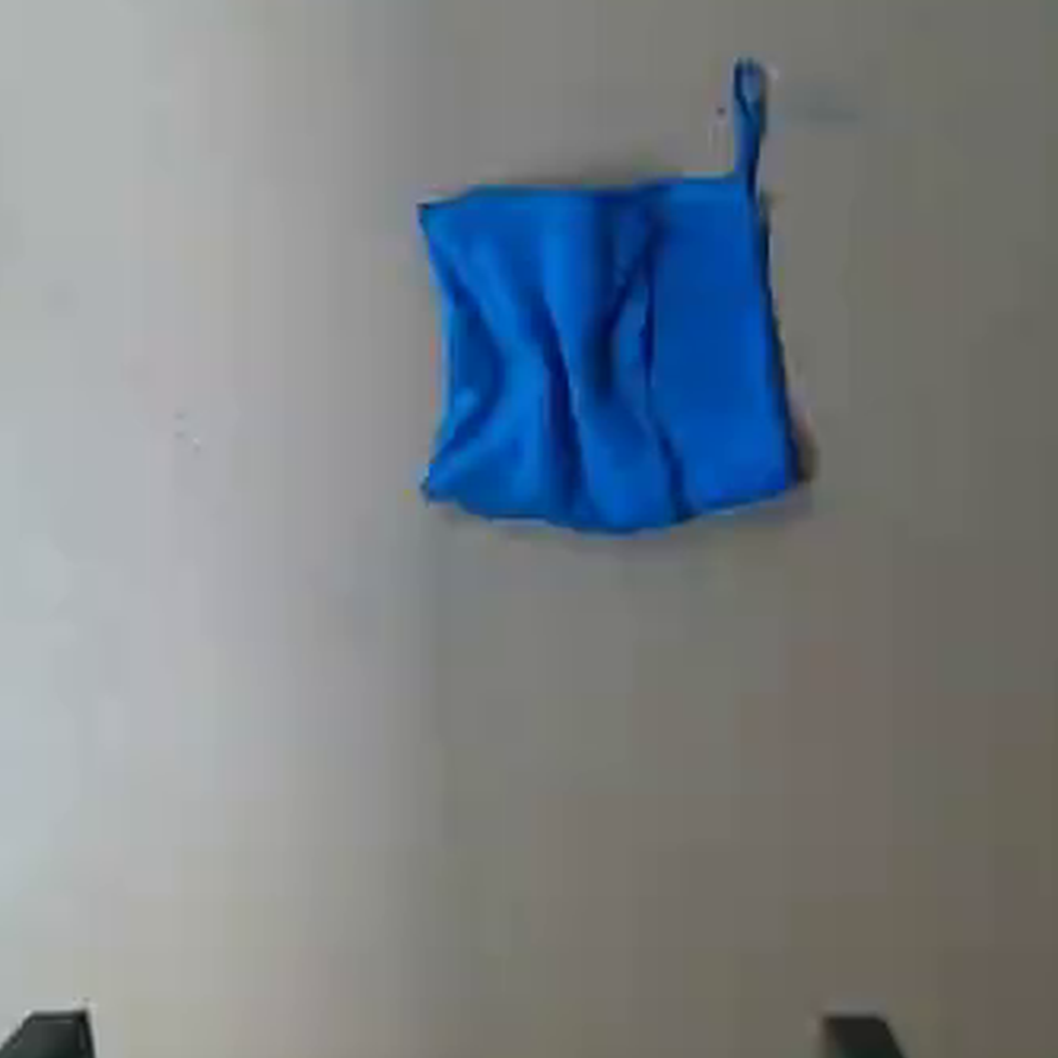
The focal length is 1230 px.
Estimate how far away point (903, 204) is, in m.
0.530
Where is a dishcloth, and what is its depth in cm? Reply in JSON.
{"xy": [614, 354], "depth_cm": 53.5}
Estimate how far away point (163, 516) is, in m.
0.573
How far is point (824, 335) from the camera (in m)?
0.542
